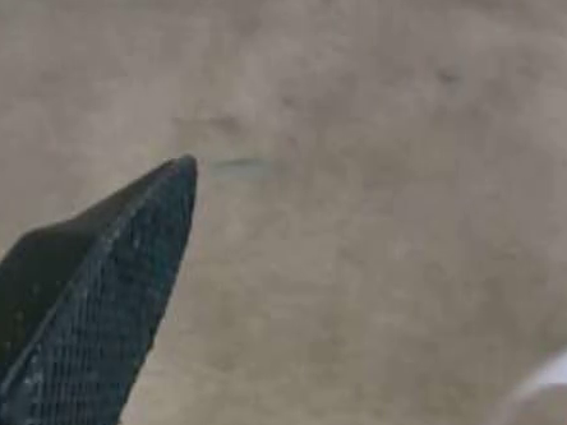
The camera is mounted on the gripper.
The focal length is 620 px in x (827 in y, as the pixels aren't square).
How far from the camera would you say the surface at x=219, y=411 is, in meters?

0.507 meters

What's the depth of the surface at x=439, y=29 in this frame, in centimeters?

82.2 centimeters

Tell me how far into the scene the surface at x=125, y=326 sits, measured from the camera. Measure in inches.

3.8 inches

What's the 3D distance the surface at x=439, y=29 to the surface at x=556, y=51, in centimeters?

16.2 centimeters

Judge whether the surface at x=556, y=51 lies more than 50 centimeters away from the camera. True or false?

true

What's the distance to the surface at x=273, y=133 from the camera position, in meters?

0.707 meters

